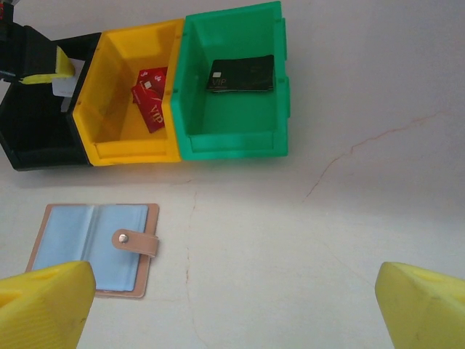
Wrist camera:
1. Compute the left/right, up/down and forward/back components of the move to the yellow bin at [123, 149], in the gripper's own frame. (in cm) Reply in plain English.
In the end effector's own frame, reaching the yellow bin at [123, 149] takes a move of 12.8 cm to the left, 5.0 cm down and 23.8 cm forward.
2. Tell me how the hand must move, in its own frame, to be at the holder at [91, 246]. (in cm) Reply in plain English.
The hand-frame displacement from the fingertips to the holder at [91, 246] is 16.6 cm to the left, 15.1 cm down and 18.6 cm forward.
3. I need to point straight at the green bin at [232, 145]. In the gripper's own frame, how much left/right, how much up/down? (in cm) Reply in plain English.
The alignment correction needed for the green bin at [232, 145] in the gripper frame is 0.2 cm to the left and 3.8 cm down.
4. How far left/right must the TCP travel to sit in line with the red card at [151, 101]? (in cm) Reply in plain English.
Seen from the wrist camera, the red card at [151, 101] is offset from the fingertips by 11.5 cm to the left.
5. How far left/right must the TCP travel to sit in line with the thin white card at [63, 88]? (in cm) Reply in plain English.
Seen from the wrist camera, the thin white card at [63, 88] is offset from the fingertips by 22.9 cm to the left.
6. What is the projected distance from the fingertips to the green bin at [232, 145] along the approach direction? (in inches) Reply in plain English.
Along the tool axis, the green bin at [232, 145] sits beyond the tool tip by 8.7 in.
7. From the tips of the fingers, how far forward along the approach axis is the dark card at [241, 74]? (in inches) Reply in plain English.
Along the tool axis, the dark card at [241, 74] sits beyond the tool tip by 13.1 in.
